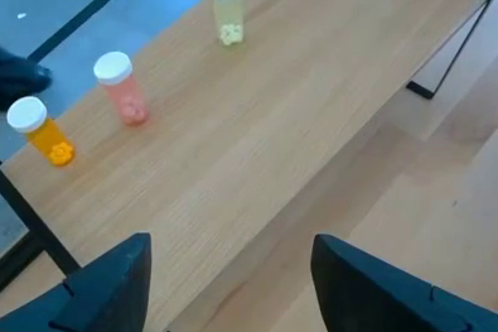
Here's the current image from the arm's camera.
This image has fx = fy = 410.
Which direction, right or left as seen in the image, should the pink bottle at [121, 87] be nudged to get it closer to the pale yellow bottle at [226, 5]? right
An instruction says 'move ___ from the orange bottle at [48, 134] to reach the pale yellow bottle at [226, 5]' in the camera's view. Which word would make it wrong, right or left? left
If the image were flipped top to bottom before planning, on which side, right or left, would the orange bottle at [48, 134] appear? left
